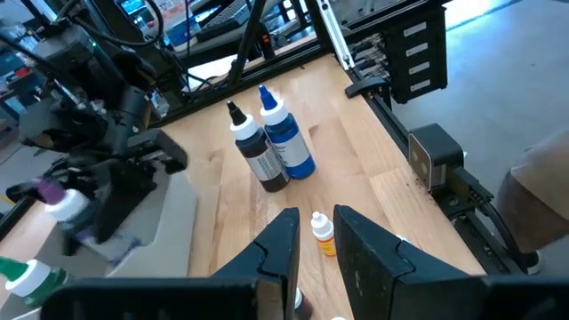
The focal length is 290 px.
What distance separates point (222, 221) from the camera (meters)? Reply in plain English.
That's 0.346 m.
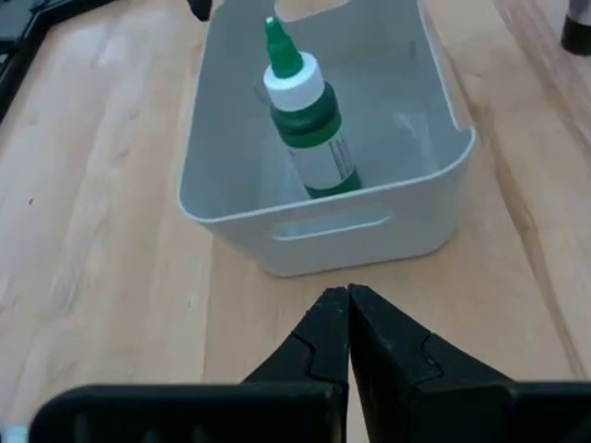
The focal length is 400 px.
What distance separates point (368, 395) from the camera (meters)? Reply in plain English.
That's 0.084 m.
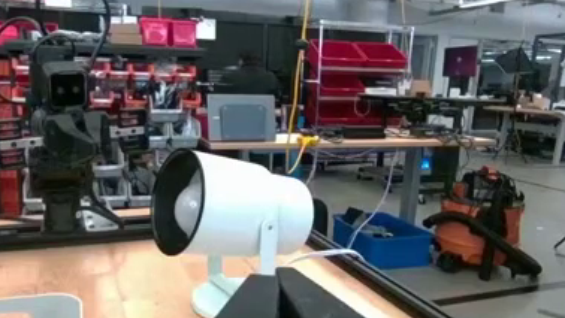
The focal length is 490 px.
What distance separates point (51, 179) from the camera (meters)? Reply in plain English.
That's 0.678 m.
